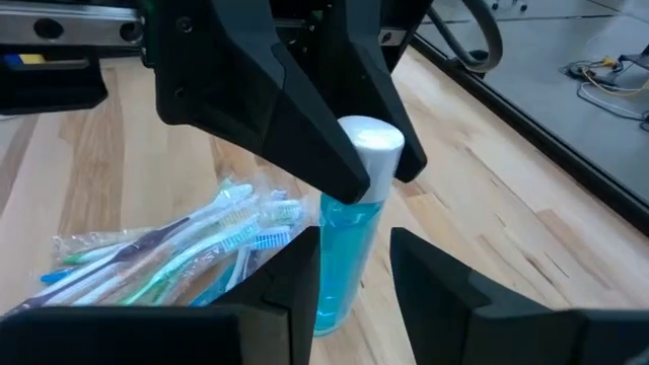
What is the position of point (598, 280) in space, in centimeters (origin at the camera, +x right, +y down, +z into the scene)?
(24.8, 8.7, 29.6)

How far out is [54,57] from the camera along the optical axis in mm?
110

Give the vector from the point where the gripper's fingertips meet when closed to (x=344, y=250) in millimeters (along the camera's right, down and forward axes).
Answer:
(-4, 4, 4)

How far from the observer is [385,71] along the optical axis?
0.397ft

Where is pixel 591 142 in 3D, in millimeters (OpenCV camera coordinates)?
(1834, -292, 2242)

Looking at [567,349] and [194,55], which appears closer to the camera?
[567,349]

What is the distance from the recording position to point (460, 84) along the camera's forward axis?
548 mm

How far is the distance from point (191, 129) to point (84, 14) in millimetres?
311

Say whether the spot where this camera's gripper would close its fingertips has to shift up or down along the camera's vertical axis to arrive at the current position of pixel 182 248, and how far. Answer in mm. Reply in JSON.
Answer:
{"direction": "down", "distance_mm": 26}

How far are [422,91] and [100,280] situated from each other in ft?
1.561

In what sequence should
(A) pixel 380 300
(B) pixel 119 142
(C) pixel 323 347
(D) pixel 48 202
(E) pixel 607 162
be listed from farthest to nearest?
(E) pixel 607 162 > (B) pixel 119 142 > (D) pixel 48 202 > (A) pixel 380 300 > (C) pixel 323 347

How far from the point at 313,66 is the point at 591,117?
3152mm

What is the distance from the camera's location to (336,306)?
0.130m

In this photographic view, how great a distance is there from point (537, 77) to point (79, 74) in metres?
3.547

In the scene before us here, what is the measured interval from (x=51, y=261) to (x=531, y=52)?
4111 millimetres

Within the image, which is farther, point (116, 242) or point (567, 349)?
point (116, 242)

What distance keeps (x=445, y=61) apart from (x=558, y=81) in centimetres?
305.8

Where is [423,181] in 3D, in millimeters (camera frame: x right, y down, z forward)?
(110, -3, 367)

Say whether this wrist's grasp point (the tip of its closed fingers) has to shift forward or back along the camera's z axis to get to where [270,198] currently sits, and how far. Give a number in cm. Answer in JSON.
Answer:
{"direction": "forward", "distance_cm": 16.0}

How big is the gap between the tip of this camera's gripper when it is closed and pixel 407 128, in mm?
41

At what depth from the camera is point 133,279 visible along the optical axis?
22.2 cm

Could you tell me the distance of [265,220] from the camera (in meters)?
0.256

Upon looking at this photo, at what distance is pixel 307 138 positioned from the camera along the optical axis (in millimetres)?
97

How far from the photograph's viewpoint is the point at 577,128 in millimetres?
2355

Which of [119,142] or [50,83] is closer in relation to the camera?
[50,83]

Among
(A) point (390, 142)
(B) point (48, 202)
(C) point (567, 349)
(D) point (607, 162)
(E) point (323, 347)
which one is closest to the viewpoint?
(C) point (567, 349)

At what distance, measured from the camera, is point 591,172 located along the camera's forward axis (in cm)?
38.3
